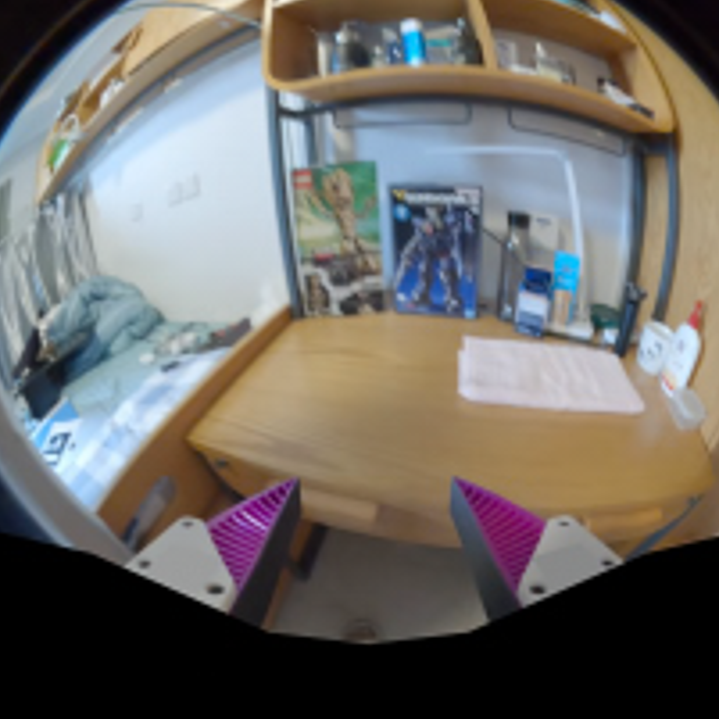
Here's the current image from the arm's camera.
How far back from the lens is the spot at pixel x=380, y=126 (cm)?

65 centimetres

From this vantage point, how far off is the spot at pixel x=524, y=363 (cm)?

53 centimetres

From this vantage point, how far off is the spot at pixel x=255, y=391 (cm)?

54 centimetres

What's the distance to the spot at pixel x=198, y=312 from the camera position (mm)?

1201 millimetres

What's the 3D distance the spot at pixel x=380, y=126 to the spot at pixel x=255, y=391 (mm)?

713 millimetres

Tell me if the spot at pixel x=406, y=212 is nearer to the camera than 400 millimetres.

nope

